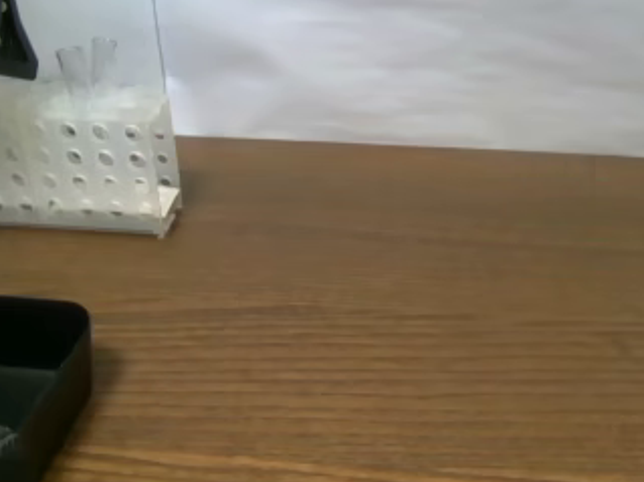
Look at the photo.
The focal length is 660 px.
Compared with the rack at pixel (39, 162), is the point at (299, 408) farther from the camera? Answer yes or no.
No
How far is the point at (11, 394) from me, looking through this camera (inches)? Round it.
That's 14 inches.
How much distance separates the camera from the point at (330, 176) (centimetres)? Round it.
I'd say 57 centimetres.
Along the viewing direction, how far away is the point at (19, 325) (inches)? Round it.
Around 14 inches.
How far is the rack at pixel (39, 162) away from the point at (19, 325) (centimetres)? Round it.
It comes to 15 centimetres.
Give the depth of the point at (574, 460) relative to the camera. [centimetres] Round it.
About 30 centimetres.
